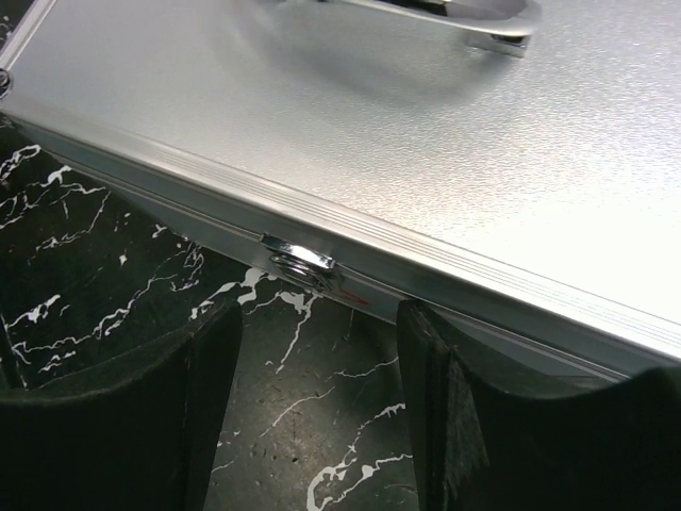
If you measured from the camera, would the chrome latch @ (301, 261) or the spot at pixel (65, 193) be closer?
The chrome latch @ (301, 261) is closest.
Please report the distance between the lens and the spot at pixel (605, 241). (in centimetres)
Its depth is about 10.7 cm.
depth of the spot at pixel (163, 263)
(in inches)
Looks like 11.6 in.
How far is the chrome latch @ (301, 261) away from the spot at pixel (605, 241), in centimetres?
9.3 cm or so.
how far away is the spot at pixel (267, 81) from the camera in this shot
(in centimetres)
It's about 13.2 cm away.
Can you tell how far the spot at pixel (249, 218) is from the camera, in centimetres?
Estimated at 13.9 cm.
